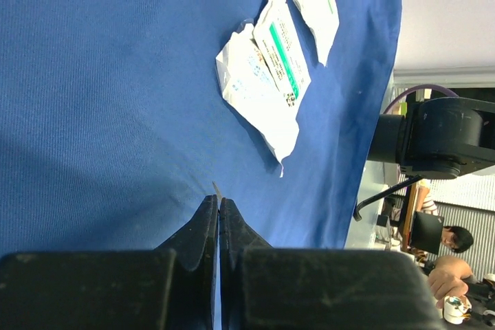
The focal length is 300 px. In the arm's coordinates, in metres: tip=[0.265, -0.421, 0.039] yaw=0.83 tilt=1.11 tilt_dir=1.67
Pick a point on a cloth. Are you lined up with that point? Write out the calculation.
Cloth: pixel (89, 134)
Where the gripper would land if lowered vertically: (192, 197)
Error right in the picture ~ -0.057 m
Error up in the picture ~ 0.036 m
Picture right, in the arm's axes = (cos(yaw), sin(yaw)) = (cos(0.83), sin(0.83)) = (0.675, 0.738)
Picture up, in the arm's axes = (-sin(yaw), cos(yaw)) = (-0.738, 0.675)
Move = error right * picture right + error up * picture up = -0.057 * (0.675, 0.738) + 0.036 * (-0.738, 0.675) = (-0.065, -0.018) m
New position = tip + move = (0.265, -0.421) + (-0.065, -0.018) = (0.200, -0.439) m
Distance to move = sqrt((-0.065)**2 + (-0.018)**2) = 0.067 m
Lined up (within 0.02 m)? 0.067 >= 0.02, so no
